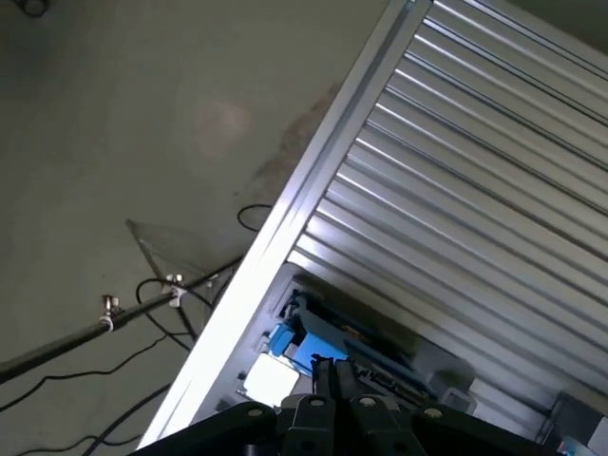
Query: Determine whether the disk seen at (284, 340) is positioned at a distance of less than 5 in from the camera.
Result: No.
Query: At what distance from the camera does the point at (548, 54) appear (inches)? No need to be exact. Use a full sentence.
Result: The scene depth at the point at (548, 54) is 15 in.
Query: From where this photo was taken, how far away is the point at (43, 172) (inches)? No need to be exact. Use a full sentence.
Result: The point at (43, 172) sits 49 in from the camera.
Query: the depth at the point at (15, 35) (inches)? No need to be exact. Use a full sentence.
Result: Looking through the camera, the point at (15, 35) is about 50 in away.
